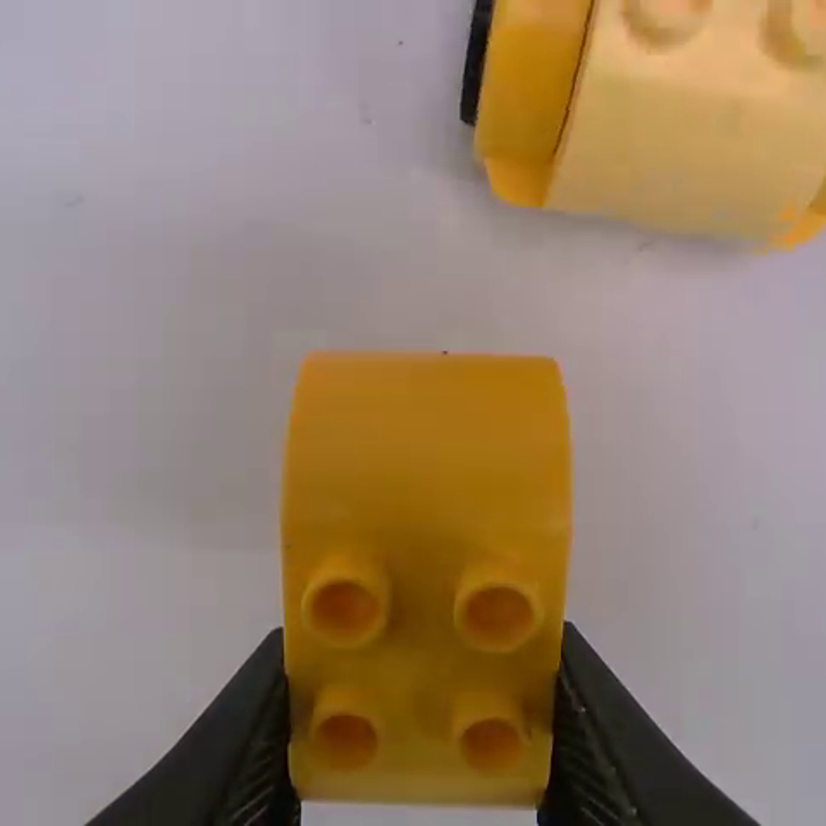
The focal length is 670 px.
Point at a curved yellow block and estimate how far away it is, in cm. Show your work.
Location: (427, 477)
Edge pixels: (285, 573), (565, 582)
Apparent size = √((565 - 285)² + (582 - 573)²) = 280 px
Real size ≈ 3.1 cm
Depth = focal length · real size / apparent size = 670 · 3.1 / 280 = 7.4 cm
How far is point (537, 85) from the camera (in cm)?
8.4
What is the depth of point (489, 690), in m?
0.076
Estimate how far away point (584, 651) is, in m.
0.081
